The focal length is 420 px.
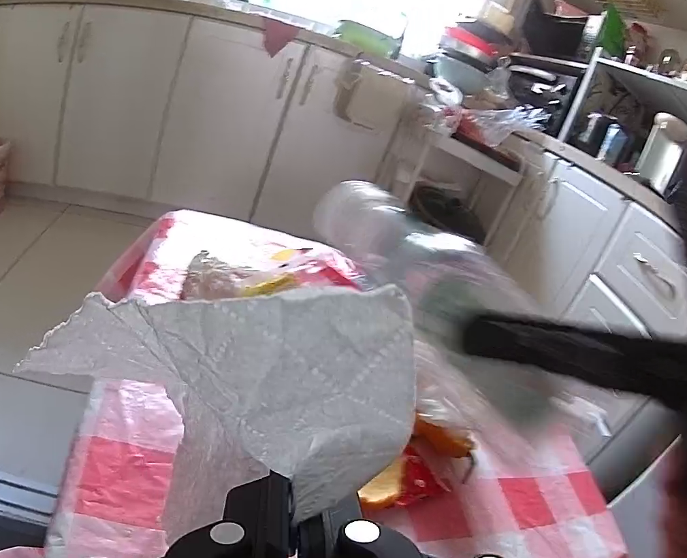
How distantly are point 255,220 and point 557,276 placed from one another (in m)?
1.00

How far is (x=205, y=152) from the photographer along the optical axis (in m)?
1.30

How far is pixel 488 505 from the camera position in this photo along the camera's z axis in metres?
0.30

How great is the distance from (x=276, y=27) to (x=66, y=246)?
932mm

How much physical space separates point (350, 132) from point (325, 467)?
4.458 ft

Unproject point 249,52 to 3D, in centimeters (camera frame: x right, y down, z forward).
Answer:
(-26.2, -72.1, 115.4)

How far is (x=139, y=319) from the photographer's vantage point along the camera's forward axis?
0.343 ft

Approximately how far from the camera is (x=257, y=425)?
97mm

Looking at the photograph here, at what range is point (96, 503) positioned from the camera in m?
0.18

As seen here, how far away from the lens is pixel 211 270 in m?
0.38

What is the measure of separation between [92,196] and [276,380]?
1.49 m

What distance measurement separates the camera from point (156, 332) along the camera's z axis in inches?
4.10

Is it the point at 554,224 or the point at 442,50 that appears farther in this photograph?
the point at 442,50

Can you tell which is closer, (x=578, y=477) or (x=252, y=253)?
(x=578, y=477)

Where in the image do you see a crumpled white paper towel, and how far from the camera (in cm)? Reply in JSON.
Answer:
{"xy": [286, 377], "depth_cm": 10.0}

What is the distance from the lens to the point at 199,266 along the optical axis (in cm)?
38.3

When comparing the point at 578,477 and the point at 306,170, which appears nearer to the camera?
the point at 578,477

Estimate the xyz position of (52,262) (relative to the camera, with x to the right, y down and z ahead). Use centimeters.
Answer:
(-81.9, -7.7, 98.9)
